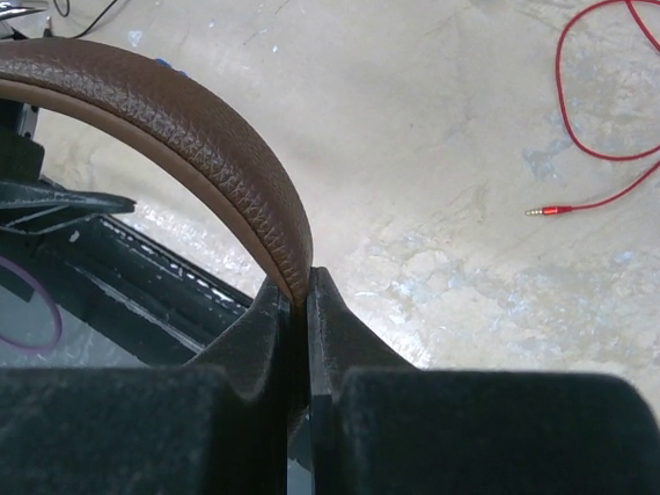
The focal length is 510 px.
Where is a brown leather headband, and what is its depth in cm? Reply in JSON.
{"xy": [88, 80], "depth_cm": 10.1}
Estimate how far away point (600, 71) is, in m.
0.438
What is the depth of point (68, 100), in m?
0.101
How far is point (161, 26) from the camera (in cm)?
51.5
